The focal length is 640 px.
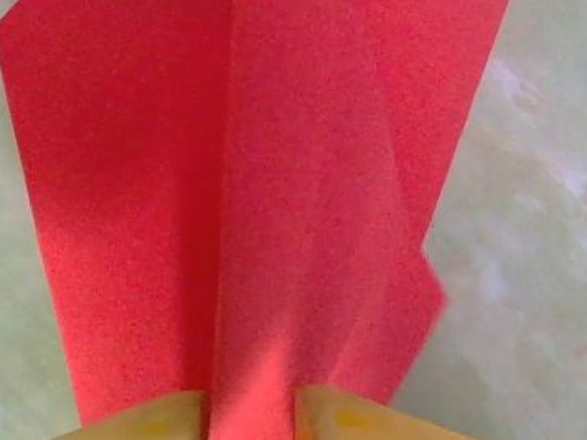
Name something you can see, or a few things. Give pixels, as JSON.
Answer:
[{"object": "paper", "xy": [269, 135]}]

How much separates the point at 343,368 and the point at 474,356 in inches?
1.46

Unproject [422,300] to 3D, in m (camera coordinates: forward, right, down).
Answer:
(0.140, 0.027, 0.017)

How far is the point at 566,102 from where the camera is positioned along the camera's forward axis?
0.573 ft

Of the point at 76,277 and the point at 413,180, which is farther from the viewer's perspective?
the point at 413,180

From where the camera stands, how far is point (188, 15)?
0.431ft

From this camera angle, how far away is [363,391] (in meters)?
0.126

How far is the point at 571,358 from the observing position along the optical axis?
0.152 m

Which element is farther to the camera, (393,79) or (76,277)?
(393,79)

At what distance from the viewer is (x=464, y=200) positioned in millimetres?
152

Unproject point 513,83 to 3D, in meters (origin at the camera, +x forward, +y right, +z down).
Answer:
(0.169, 0.057, -0.036)

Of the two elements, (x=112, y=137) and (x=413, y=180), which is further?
(x=413, y=180)

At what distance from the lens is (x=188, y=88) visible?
0.127 metres

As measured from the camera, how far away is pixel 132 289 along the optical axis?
0.114m

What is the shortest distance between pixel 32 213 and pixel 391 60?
82mm

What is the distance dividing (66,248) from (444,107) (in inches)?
3.63

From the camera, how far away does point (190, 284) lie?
0.117m
